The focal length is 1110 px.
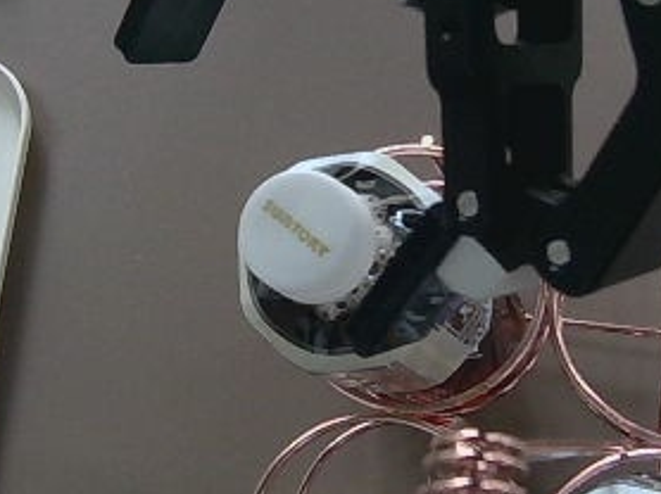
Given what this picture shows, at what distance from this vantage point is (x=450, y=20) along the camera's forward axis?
17.4 centimetres

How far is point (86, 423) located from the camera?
482 millimetres

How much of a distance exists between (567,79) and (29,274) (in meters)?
0.367

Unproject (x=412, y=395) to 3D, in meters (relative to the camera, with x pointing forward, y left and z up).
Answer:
(0.399, -0.029, -0.053)

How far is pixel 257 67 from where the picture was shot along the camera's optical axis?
1.657 feet

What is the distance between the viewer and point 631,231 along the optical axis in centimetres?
16.2

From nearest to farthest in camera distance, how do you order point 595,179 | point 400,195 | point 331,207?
1. point 595,179
2. point 331,207
3. point 400,195

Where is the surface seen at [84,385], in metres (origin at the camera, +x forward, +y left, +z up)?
(0.486, 0.107, -0.060)

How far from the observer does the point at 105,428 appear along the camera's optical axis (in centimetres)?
48.1

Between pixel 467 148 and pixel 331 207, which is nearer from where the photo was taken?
pixel 467 148

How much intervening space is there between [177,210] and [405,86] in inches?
4.59

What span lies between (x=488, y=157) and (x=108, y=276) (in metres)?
0.342

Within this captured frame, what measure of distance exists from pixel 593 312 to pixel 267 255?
21.9 centimetres

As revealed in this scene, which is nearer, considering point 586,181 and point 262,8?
point 586,181

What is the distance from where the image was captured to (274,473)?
0.468 metres

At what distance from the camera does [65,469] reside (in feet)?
1.573

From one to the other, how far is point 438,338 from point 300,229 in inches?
3.13

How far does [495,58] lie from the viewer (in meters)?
0.173

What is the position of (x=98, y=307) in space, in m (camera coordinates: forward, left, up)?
(0.492, 0.102, -0.027)

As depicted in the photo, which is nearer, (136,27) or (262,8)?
(136,27)

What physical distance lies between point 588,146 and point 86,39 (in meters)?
0.237

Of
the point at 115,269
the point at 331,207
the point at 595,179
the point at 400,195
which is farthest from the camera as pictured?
the point at 115,269

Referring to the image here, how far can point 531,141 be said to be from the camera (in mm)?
179
